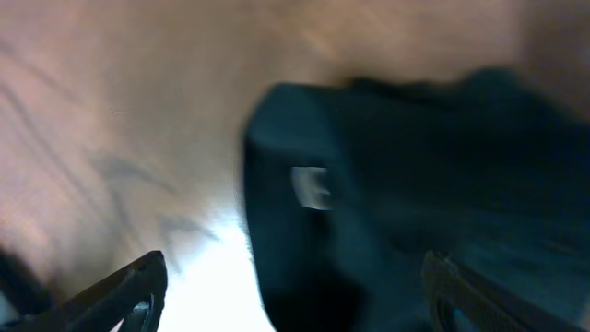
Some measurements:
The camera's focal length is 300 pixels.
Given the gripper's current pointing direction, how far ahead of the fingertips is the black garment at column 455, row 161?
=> ~0.13 metres
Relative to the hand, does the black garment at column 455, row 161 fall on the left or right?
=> right
